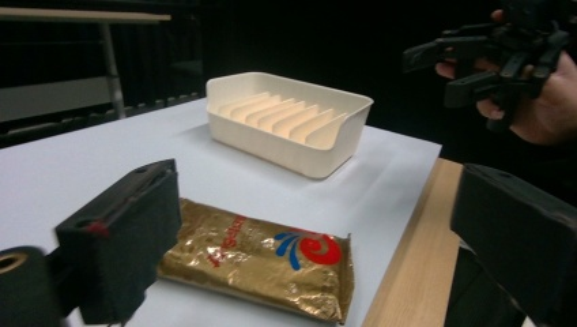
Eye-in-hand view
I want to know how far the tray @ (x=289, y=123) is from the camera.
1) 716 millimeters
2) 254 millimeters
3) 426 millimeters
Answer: 3
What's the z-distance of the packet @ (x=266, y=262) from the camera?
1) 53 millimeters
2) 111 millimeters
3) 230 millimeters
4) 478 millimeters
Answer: 3
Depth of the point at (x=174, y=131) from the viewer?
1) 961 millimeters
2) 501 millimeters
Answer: 2
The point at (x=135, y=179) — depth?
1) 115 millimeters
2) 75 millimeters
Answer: 2
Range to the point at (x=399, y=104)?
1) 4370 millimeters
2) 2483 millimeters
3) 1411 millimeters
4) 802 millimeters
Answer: 4
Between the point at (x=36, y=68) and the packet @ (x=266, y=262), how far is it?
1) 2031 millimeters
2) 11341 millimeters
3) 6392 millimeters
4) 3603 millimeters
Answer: 1
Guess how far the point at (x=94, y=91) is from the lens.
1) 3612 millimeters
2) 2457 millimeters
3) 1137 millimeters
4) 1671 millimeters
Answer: 4
